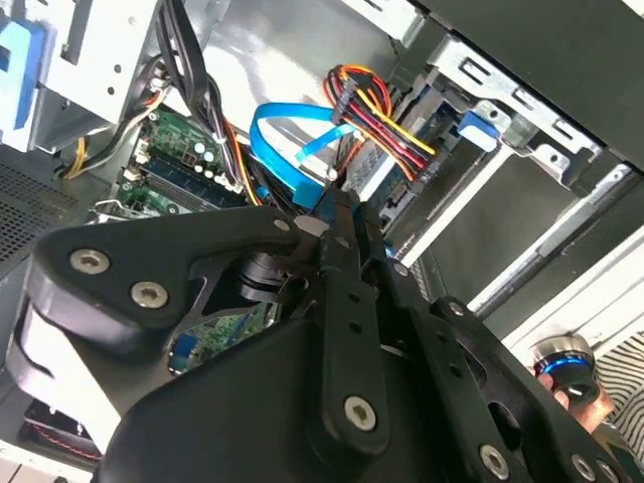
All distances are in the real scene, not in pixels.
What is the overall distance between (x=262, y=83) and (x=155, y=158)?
0.11m

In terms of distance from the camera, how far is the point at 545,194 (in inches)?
8.77

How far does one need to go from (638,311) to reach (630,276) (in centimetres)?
5.3

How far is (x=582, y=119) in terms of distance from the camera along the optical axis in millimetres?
151

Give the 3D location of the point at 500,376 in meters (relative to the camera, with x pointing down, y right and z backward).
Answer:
(0.035, 0.045, -0.100)

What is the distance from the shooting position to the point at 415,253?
209mm

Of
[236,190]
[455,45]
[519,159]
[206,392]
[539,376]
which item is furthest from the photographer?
[539,376]

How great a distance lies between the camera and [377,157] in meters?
0.22

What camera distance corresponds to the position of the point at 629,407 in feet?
2.29

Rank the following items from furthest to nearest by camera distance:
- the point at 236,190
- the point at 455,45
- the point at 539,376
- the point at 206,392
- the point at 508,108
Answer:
the point at 539,376 → the point at 236,190 → the point at 508,108 → the point at 455,45 → the point at 206,392

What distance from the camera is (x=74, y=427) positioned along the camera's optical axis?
1.042 ft

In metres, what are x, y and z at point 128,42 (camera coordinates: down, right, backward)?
(-0.077, -0.075, -0.155)

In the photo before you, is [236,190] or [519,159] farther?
[236,190]

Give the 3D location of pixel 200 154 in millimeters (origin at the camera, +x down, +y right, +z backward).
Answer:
(-71, -99, -331)

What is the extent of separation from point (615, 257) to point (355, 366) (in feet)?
1.39

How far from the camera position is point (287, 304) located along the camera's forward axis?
0.11 metres

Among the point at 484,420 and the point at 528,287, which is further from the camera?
the point at 528,287

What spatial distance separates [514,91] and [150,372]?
6.10 inches

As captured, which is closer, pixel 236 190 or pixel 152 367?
pixel 152 367

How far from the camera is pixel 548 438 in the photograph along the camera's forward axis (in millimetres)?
83

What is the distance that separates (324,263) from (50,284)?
0.06 meters

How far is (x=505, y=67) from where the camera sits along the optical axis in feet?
0.48

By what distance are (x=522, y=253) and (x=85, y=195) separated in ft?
1.09
